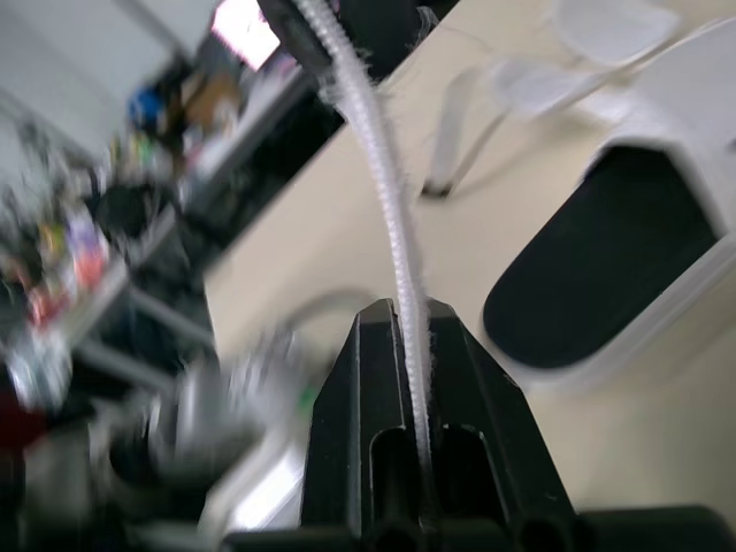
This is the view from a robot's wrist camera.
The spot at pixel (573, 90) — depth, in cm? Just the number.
24.6
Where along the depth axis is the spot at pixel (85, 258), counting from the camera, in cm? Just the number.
117.1
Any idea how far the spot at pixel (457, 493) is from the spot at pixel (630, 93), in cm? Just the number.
23.0
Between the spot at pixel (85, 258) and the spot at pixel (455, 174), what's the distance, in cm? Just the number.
115.1
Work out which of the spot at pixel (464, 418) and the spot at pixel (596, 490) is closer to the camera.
spot at pixel (464, 418)
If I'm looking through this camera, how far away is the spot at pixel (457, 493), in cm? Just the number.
6.1
